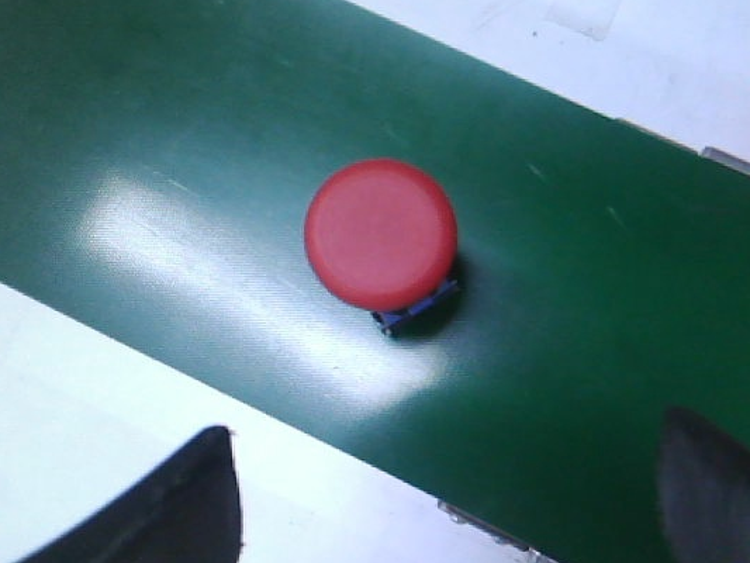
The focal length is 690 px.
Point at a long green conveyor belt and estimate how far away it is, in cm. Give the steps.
Position in the image: (182, 100)
Endpoints: (307, 431), (473, 61)
Apparent size = sqrt((473 - 307)**2 + (431 - 61)**2) = 406 px
Physical size ~ 14.7 cm
Depth = focal length * physical size / apparent size = 690 * 14.7 / 406 = 25.0 cm
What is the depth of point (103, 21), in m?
0.26
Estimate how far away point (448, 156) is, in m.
0.25
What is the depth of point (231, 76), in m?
0.26
